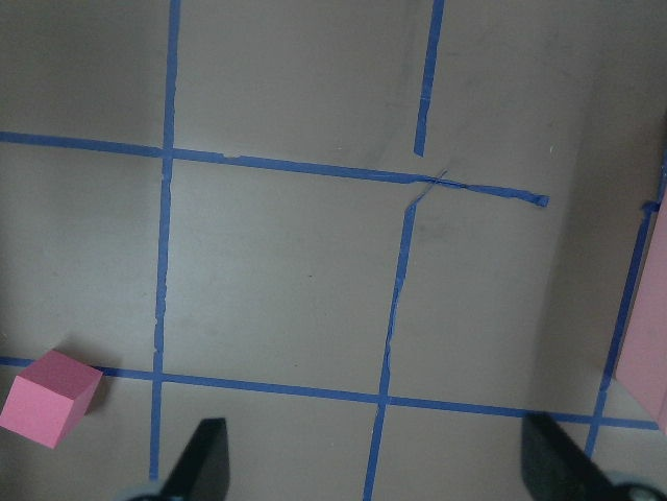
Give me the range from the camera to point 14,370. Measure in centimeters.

51.5 centimetres.

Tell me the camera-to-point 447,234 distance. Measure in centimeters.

48.6 centimetres.

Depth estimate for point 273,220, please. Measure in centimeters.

48.3 centimetres.

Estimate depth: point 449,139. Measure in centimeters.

46.8 centimetres.

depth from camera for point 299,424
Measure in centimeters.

52.5 centimetres.

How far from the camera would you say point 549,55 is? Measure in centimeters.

45.3 centimetres.

